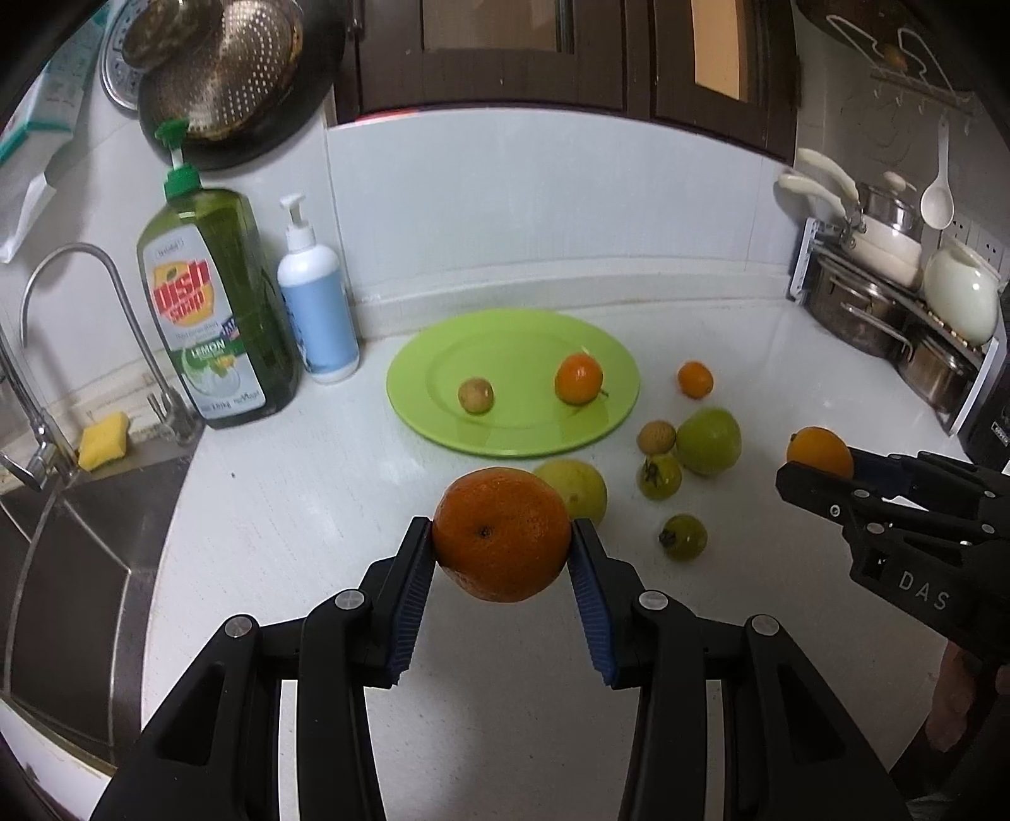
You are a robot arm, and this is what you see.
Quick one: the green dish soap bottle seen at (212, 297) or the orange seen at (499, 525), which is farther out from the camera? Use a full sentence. As for the orange seen at (499, 525) and the green dish soap bottle seen at (212, 297), the farther away is the green dish soap bottle.
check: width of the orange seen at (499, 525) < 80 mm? yes
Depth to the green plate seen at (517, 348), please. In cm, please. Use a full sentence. In this image, the depth of the green plate seen at (517, 348) is roughly 38.1 cm.
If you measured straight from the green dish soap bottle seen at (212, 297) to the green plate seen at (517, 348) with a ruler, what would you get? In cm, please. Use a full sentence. The estimated distance from the green plate seen at (517, 348) to the green dish soap bottle seen at (212, 297) is 28.8 cm.
